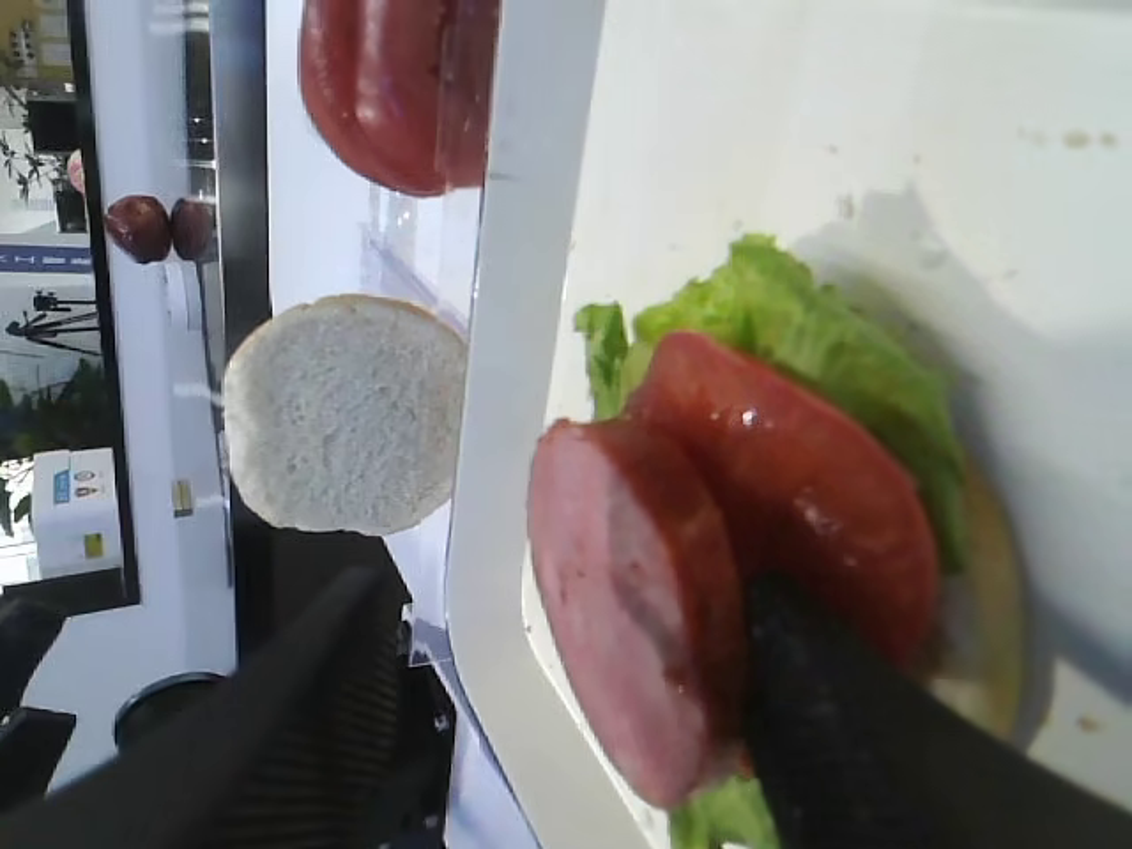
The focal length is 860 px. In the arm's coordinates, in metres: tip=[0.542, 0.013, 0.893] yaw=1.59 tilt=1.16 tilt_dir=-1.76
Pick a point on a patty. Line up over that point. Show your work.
Patty: at (635, 611)
Spot straight below the gripper: (630, 624)
Error right in the picture ≈ 0.002 m
Error up in the picture ≈ 0.003 m
Picture right, in the arm's axes = (cos(yaw), sin(yaw)) = (cos(1.59), sin(1.59)) = (-0.019, 1.000)
Picture up, in the arm's axes = (-sin(yaw), cos(yaw)) = (-1.000, -0.019)
Move = error right × picture right + error up × picture up = 0.002 × (-0.019, 1.000) + 0.003 × (-1.000, -0.019) = (-0.003, 0.002) m
Target = tip + move = (0.542, 0.013) + (-0.003, 0.002) = (0.539, 0.015) m
Length of the move = √((-0.003)² + 0.002²) = 0.004 m
Lined up before the move (within 0.02 m)? 0.004 < 0.02, so yes
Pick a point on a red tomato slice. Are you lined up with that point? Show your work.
Red tomato slice: at (805, 478)
Spot straight below the gripper: (630, 624)
Error right in the picture ≈ 0.008 m
Error up in the picture ≈ 0.022 m
Picture right, in the arm's axes = (cos(yaw), sin(yaw)) = (cos(1.59), sin(1.59)) = (-0.019, 1.000)
Picture up, in the arm's axes = (-sin(yaw), cos(yaw)) = (-1.000, -0.019)
Move = error right × picture right + error up × picture up = 0.008 × (-0.019, 1.000) + 0.022 × (-1.000, -0.019) = (-0.022, 0.008) m
Target = tip + move = (0.542, 0.013) + (-0.022, 0.008) = (0.520, 0.021) m
Length of the move = √((-0.022)² + 0.008²) = 0.023 m
Lined up (within 0.02 m)? 0.023 ≥ 0.02, so no
